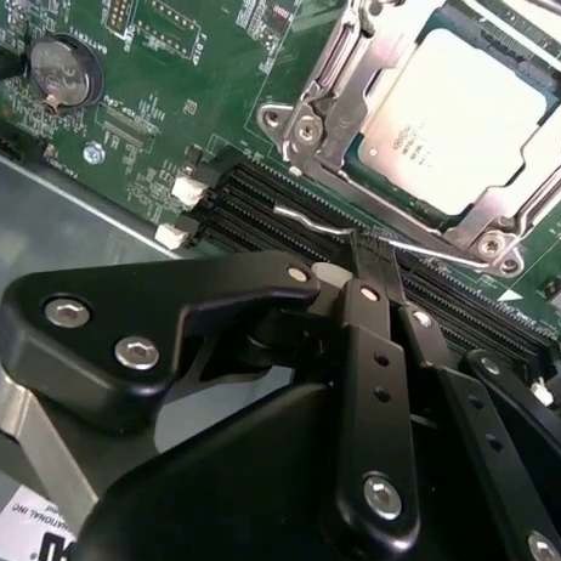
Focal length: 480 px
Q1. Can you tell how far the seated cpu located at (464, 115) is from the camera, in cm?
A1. 13.5

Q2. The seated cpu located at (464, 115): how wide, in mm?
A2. 44

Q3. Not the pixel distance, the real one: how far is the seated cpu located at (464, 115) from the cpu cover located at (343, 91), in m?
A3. 0.035

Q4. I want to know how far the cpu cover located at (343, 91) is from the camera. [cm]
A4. 13.8

